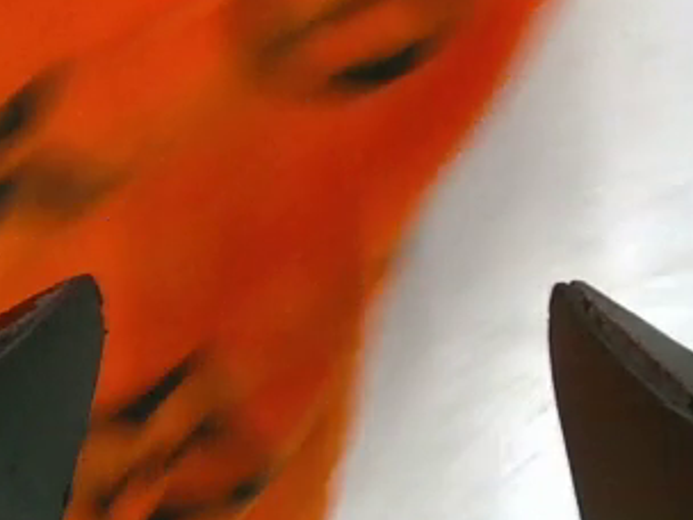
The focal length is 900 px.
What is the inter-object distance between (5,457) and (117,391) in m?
0.17

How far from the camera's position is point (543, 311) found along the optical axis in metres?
0.33

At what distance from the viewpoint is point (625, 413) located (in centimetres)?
10.7

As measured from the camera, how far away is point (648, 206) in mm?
328

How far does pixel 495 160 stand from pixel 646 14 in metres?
0.08

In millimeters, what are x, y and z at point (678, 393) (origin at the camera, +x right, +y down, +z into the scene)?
(35, 14, 94)

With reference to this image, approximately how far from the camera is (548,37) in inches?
12.87

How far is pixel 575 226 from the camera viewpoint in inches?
12.84

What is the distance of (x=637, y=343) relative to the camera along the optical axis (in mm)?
111

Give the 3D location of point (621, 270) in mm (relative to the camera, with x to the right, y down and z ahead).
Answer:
(101, 4, 327)

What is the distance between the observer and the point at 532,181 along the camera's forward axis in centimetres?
32.6

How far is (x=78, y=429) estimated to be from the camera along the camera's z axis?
0.14 meters

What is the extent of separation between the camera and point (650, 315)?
32.7 centimetres

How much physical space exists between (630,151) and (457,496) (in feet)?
0.46

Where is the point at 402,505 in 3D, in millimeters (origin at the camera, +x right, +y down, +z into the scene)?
(20, 86, 321)

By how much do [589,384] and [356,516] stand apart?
212mm
